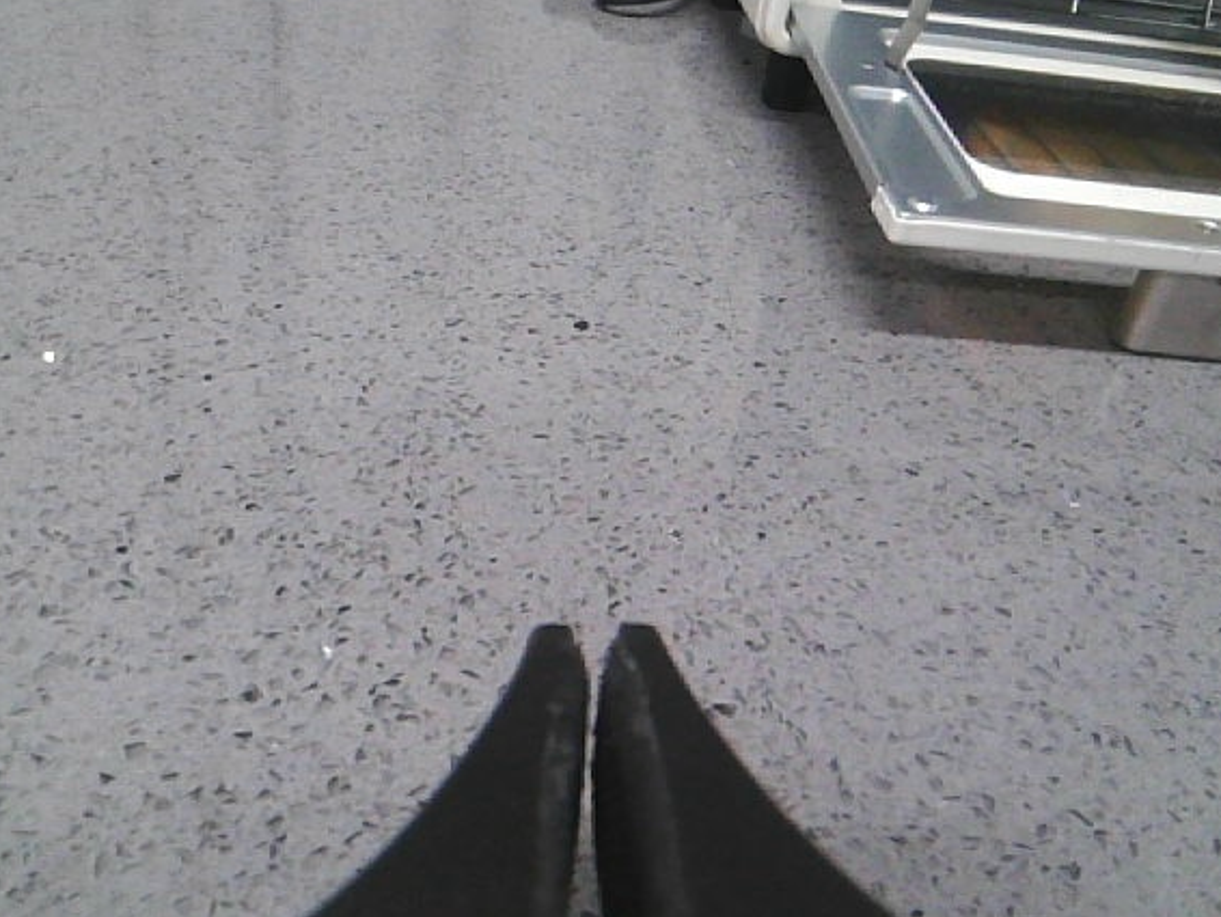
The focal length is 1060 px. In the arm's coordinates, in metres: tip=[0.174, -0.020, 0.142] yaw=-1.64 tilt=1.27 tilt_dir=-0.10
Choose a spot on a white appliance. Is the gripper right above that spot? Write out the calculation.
White appliance: at (1045, 42)
Where the gripper would land: (552, 897)
Gap right in the image ≈ 0.158 m
Gap up in the image ≈ 0.300 m
Image right, in the arm's axes = (cos(yaw), sin(yaw)) = (cos(-1.64), sin(-1.64)) = (-0.069, -0.998)
Image up, in the arm's axes = (-sin(yaw), cos(yaw)) = (0.998, -0.069)
Move = gap right × image right + gap up × image up = 0.158 × (-0.069, -0.998) + 0.300 × (0.998, -0.069) = (0.288, -0.178) m
New position = tip + move = (0.174, -0.020) + (0.288, -0.178) = (0.462, -0.198) m
Distance to move = √(0.288² + (-0.178)²) = 0.339 m
Lined up (within 0.02 m)? 0.339 ≥ 0.02, so no
